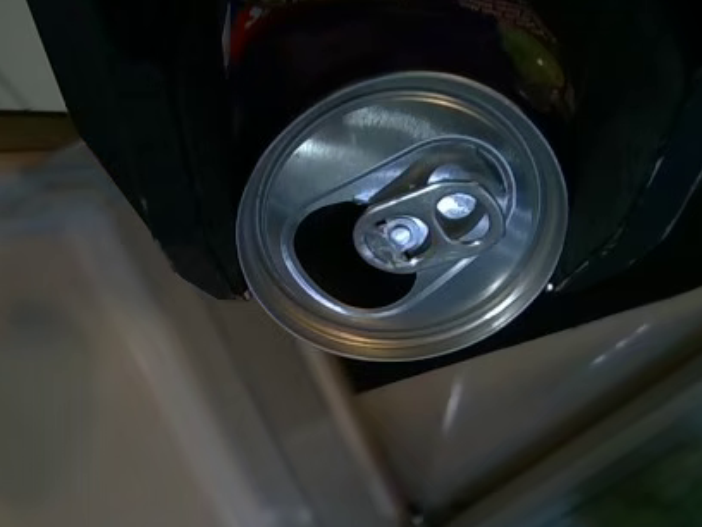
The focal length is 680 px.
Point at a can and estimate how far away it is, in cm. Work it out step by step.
Pixel: (403, 97)
Edge pixels: (240, 150), (554, 150)
Apparent size = 554 - 240 = 314 px
Real size ~ 3.5 cm
Depth = focal length * real size / apparent size = 680 * 3.5 / 314 = 7.6 cm
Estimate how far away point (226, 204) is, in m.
0.078
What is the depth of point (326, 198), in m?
0.078
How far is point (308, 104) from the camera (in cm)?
7.1
